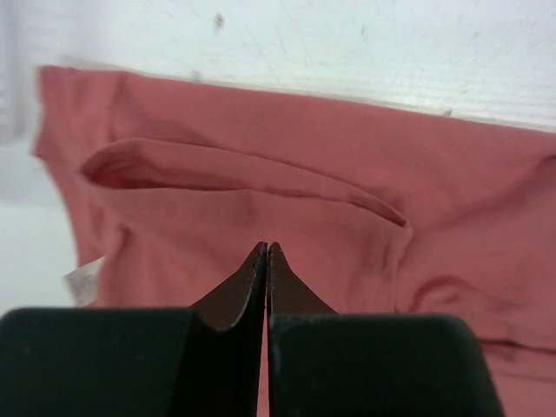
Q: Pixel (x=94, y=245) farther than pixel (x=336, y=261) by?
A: I'd say 3.3 centimeters.
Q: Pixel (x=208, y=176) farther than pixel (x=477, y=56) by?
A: I'd say 3.8 centimeters.
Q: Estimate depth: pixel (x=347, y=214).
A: Its depth is about 20.1 centimeters.
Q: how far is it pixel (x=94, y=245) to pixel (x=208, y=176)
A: Estimated: 10.5 centimeters.
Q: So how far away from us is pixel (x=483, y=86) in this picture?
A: About 17.8 centimeters.
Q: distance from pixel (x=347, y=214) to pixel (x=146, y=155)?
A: About 13.0 centimeters apart.
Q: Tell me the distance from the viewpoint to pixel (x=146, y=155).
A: Depth: 21.1 centimeters.
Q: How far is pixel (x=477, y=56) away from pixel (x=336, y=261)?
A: Straight line: 13.6 centimeters.
